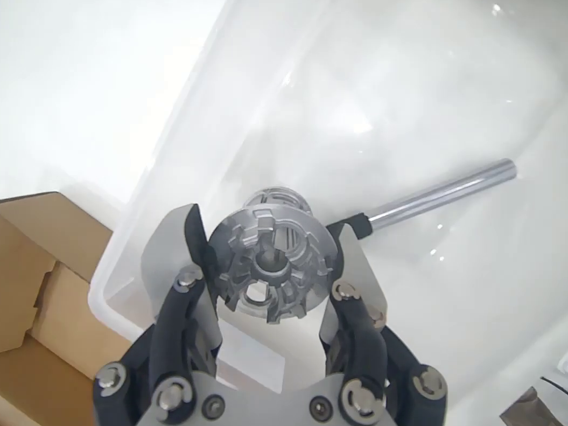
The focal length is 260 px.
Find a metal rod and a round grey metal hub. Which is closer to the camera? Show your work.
Metal rod: at (445, 189), depth ~ 18.0 cm
Round grey metal hub: at (273, 266), depth ~ 11.9 cm
Depths: 11.9 < 18.0
Answer: round grey metal hub
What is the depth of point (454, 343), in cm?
22.3
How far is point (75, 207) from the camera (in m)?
0.23
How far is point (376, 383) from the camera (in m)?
0.06
